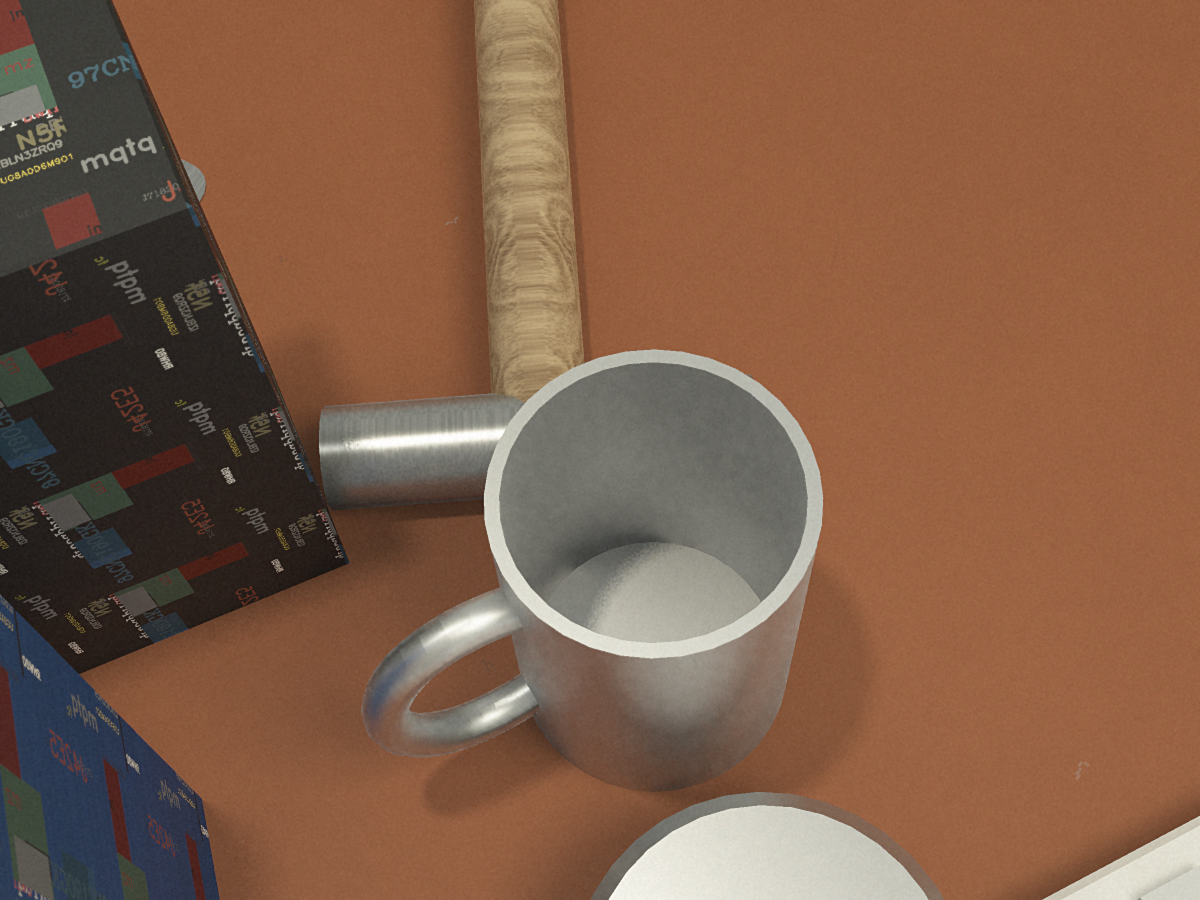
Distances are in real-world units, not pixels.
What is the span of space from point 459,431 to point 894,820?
14.1 cm

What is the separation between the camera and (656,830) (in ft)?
1.168

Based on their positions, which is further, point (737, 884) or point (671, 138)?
point (671, 138)

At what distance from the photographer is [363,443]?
0.407 meters

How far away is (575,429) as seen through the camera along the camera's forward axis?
0.350 meters

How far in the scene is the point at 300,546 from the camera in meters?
0.400

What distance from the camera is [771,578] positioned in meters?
0.388

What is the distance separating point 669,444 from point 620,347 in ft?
0.282

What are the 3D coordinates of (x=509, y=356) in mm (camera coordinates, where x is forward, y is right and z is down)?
(420, -23, -24)

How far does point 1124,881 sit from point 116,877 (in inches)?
8.57

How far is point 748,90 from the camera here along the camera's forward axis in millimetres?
485

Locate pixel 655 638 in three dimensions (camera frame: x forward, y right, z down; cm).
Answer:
(40.6, 1.4, 4.7)

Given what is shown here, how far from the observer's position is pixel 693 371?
334 mm

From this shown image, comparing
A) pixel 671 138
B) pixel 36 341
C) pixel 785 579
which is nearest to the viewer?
pixel 36 341

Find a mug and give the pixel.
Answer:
(636, 553)

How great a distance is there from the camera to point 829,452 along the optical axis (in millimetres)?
431

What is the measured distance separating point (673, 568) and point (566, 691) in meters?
0.079

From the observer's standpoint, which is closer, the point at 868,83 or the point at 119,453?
the point at 119,453
